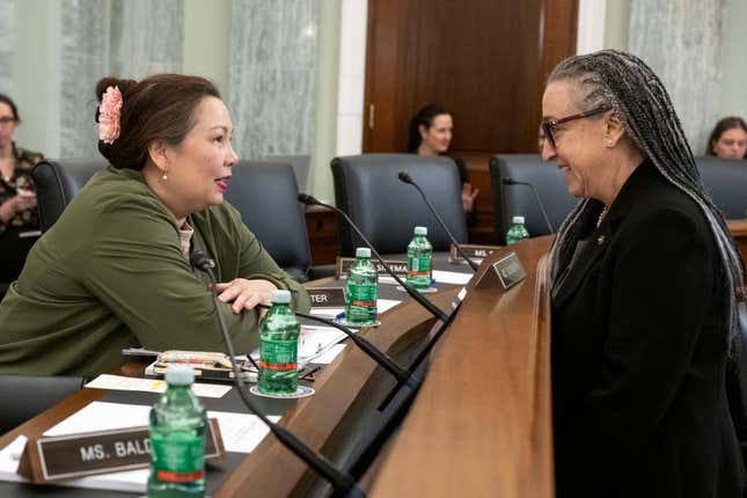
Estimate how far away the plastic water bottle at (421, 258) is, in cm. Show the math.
Edges: (419, 226), (419, 290)
Real size ~ 18.5 cm
Apparent size = 290 - 226 = 64 px
Focal length ~ 1120 px
Distance = focal length * real size / apparent size = 1120 * 18.5 / 64 = 323.8 cm
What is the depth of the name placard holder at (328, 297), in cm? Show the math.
Edges: (309, 296), (345, 296)
Real size ~ 8.9 cm
Apparent size = 345 - 309 = 36 px
Distance = focal length * real size / apparent size = 1120 * 8.9 / 36 = 276.9 cm
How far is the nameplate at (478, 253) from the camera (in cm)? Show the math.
Edges: (449, 248), (502, 248)
Real size ~ 17.7 cm
Apparent size = 502 - 449 = 53 px
Distance = focal length * real size / apparent size = 1120 * 17.7 / 53 = 374.0 cm
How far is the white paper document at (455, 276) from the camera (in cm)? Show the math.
Edges: (432, 276), (470, 279)
Real size ~ 11.9 cm
Apparent size = sqrt((470 - 432)**2 + (279 - 276)**2) = 38 px
Distance = focal length * real size / apparent size = 1120 * 11.9 / 38 = 350.7 cm
